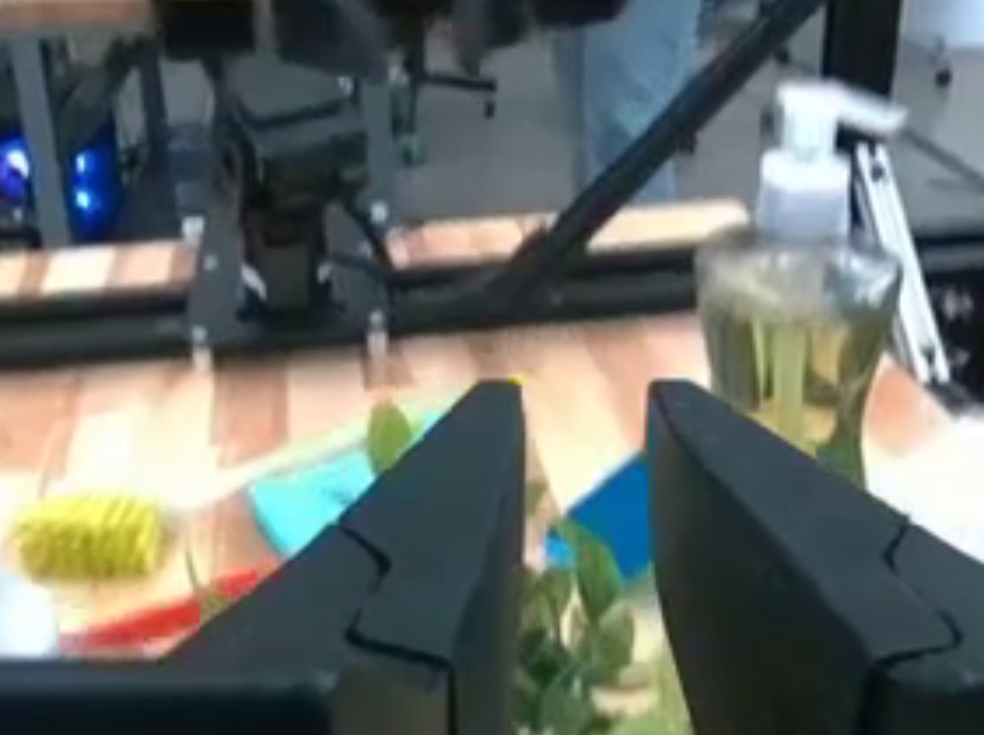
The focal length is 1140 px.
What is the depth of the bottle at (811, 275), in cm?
34.9
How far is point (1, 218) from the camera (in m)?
2.485
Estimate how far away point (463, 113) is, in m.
3.819
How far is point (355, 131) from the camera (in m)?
0.678
